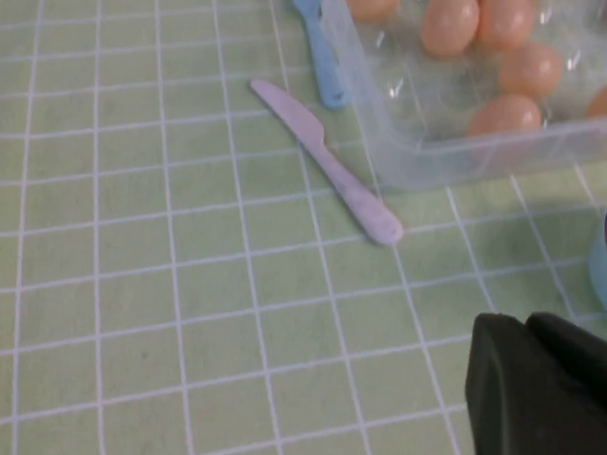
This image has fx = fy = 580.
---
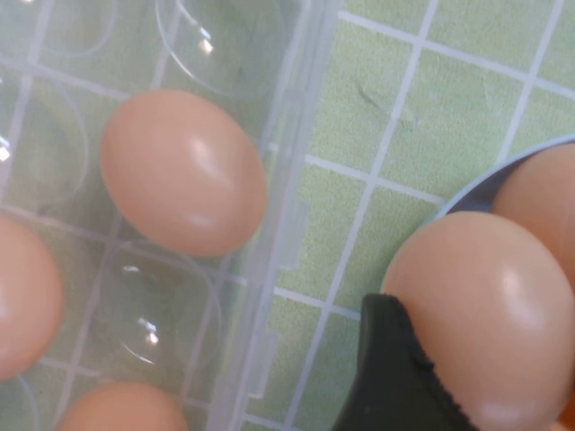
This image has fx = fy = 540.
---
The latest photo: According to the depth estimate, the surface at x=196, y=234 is 5.9 inches from the camera.
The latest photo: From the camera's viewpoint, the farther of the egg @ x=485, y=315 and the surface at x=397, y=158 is the surface at x=397, y=158.
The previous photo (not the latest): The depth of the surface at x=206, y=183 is 15.7 inches.
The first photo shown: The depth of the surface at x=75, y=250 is 14.7 inches.
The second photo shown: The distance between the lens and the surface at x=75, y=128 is 7.2 inches.
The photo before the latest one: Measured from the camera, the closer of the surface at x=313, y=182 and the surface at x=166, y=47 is the surface at x=313, y=182.
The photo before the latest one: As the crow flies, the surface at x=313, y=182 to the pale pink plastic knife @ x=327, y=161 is 0.8 inches.
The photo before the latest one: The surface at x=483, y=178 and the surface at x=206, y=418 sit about 9.2 inches from each other.
